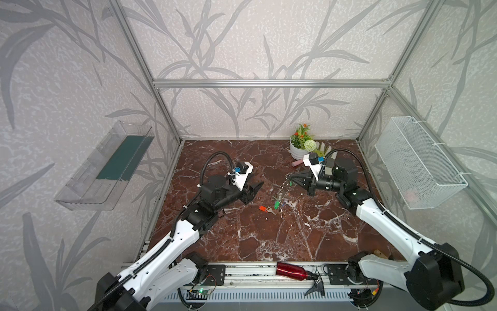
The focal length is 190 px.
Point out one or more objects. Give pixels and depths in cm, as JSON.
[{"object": "white wire mesh basket", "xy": [422, 175], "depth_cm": 65.4}]
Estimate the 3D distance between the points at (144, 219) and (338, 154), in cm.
110.2
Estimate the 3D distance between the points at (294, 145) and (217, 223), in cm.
58.1
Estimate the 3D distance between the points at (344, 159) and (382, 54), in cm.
62.5
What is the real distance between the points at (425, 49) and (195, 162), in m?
1.224
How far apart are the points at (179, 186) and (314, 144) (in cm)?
75.0
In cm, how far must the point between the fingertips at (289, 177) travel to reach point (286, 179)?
1.5
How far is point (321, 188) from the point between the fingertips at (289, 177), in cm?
12.2
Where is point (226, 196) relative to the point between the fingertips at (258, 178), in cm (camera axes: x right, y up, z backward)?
-9.9, -4.1, 10.9
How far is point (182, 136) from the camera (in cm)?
126.6
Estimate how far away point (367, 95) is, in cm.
105.5
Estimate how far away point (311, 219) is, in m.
0.905
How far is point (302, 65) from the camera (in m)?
0.932
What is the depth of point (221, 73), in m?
0.951
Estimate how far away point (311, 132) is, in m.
1.258
